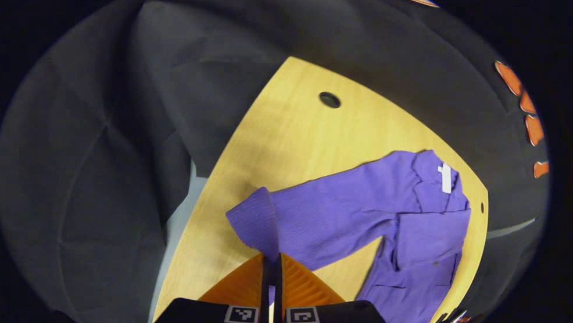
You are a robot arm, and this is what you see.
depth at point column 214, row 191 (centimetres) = 25.3
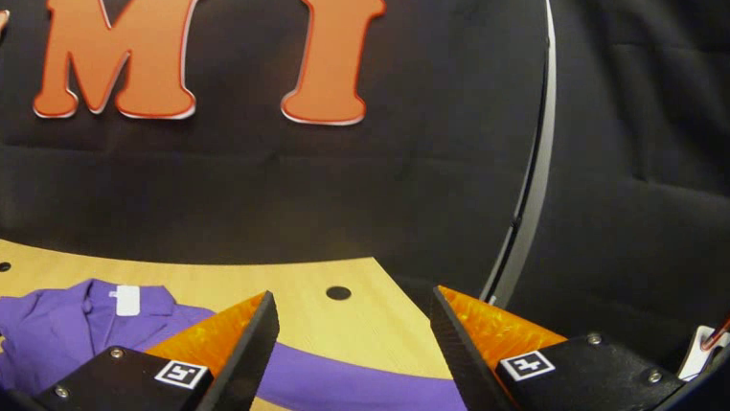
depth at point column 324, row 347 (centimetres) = 46.2
